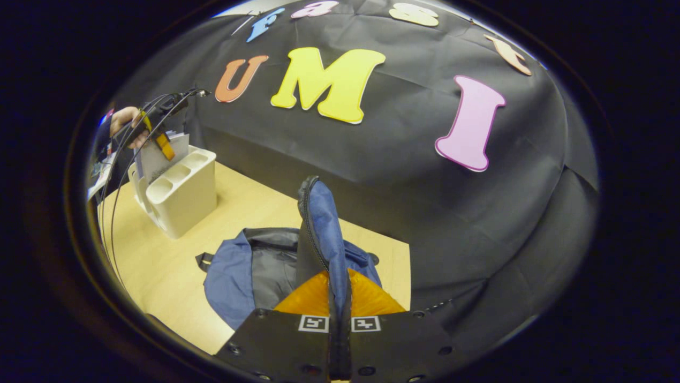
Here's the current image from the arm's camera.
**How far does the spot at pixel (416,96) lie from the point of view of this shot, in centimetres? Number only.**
36.7

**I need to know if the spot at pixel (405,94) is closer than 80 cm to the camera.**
yes

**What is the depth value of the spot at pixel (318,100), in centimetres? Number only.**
47.2

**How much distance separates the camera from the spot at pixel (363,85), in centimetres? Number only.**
40.8

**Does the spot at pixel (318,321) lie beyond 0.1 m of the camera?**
no

